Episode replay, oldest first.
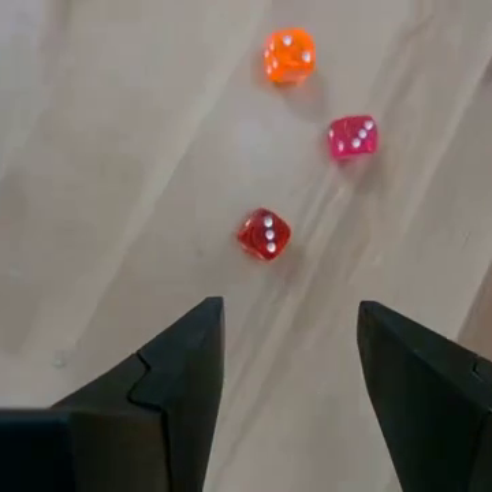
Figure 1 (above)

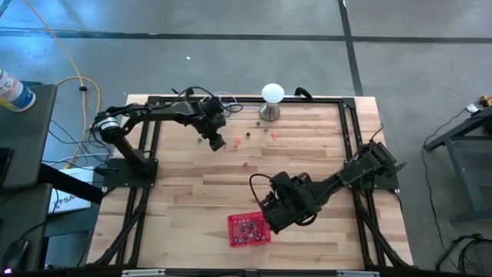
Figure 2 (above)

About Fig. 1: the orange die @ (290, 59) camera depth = 15.1 cm
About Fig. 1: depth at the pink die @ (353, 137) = 15.8 cm
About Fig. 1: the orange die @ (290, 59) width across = 1.8 cm
